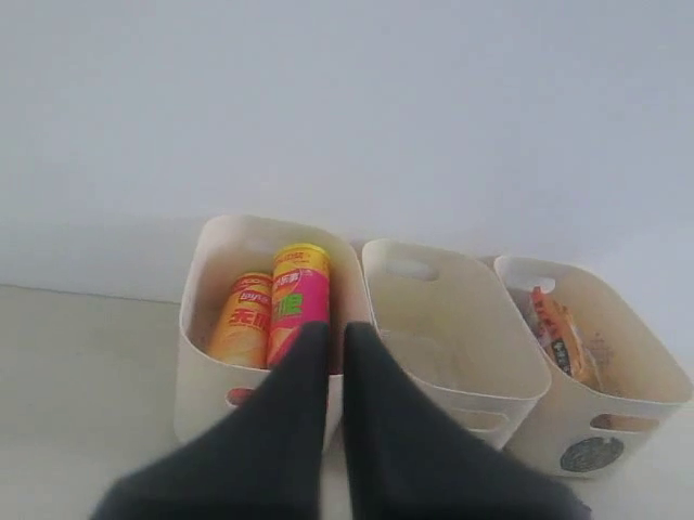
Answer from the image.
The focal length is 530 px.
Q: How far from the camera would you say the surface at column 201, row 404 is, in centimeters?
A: ~46.2 cm
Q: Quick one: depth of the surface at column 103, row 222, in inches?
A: ~24.3 in
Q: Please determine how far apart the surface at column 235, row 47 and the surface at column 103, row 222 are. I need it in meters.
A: ~0.260 m
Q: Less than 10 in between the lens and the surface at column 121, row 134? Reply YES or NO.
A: NO
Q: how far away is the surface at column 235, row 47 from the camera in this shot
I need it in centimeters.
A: ~51.9 cm
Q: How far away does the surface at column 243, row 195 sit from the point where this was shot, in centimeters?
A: ~61.8 cm
